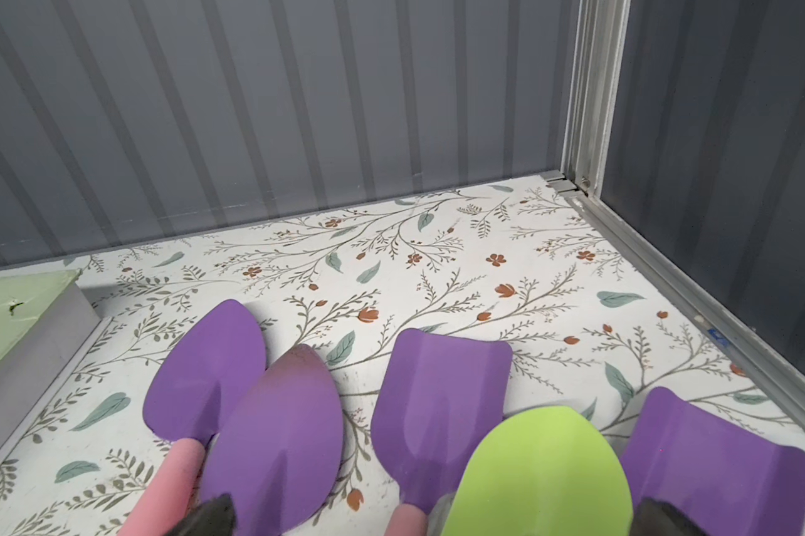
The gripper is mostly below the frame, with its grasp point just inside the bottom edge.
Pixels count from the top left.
Which way should I jog the tool to line it up with the shovel at (213, 365), left or right?
=> left
Robot self-check: advance 24 centimetres in gripper direction; still short of the shovel at (213, 365)? Reply YES or NO.
=> NO.
